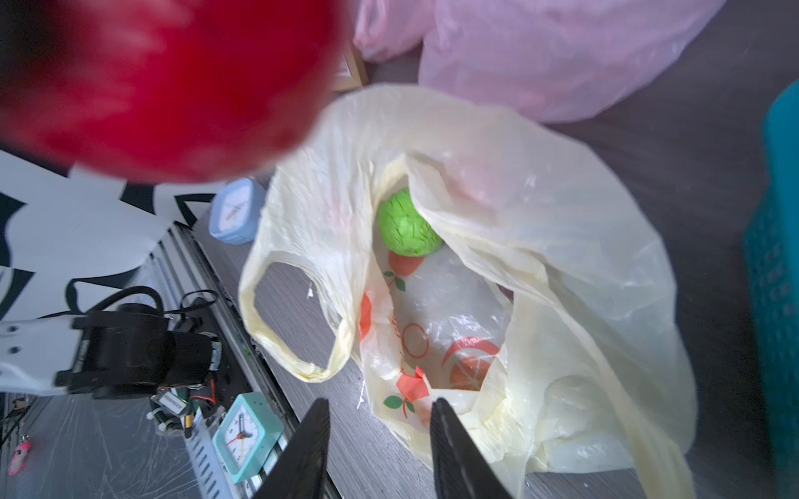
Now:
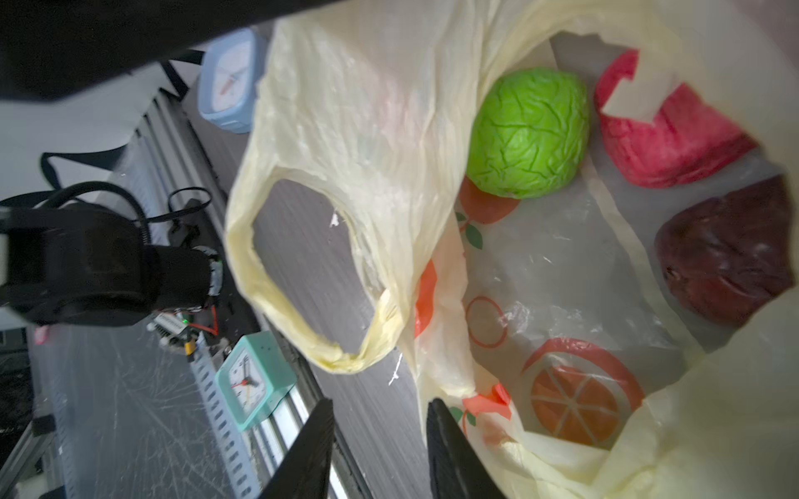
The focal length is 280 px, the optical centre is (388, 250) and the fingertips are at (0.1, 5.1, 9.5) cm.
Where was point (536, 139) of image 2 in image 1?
[411, 221]
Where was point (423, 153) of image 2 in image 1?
[348, 233]
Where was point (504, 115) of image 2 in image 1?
[395, 211]
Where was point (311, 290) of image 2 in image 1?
[294, 344]
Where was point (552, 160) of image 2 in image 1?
[422, 230]
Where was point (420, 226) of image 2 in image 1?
[351, 271]
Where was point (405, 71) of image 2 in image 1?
[336, 197]
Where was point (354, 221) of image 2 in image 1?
[318, 278]
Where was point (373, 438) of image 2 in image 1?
[348, 460]
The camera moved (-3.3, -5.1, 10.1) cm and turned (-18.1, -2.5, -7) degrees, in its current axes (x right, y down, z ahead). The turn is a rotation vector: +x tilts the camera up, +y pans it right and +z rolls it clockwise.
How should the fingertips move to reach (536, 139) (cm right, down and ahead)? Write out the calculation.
Same point in image 1: (411, 221)
Lens distortion: small
Without the rotation = (411, 221) rotated by (18.1, 2.5, 7) degrees = (435, 129)
Shift in x = 435 - 536 = -101 px
Pixels from centre = 435 - 388 = 47 px
Depth = (focal length * move right - pixels from centre * move ahead) / shift = (280 * (-3.3) - 47 * 10.1) / (-101) = (-924 - 474.7) / (-101) = -1398.7 / (-101) = 13.8 cm
Right of the camera ≈ 7.3 cm
Down from the camera ≈ -5.2 cm
From the fingertips = (right, down, depth) - fingertips = (7.3, -5.2, 13.8) - (0.1, 5.1, 9.5) = (7.2, -10.3, 4.3) cm
Between the fingers? no
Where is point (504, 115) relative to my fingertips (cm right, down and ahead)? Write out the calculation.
Same point in image 1: (395, 211)
Lens distortion: small
Without the rotation = (395, 211) rotated by (18.1, 2.5, 7) degrees = (420, 115)
Shift in x = 420 - 504 = -84 px
Pixels from centre = 420 - 388 = 32 px
Depth = (focal length * move right - pixels from centre * move ahead) / shift = (280 * (-3.3) - 32 * 10.1) / (-84) = (-924 - 323.2) / (-84) = -1247.2 / (-84) = 14.8 cm
Right of the camera ≈ 6.2 cm
Down from the camera ≈ -6.7 cm
From the fingertips = (right, down, depth) - fingertips = (6.2, -6.7, 14.8) - (0.1, 5.1, 9.5) = (6.1, -11.8, 5.3) cm
Between the fingers? no
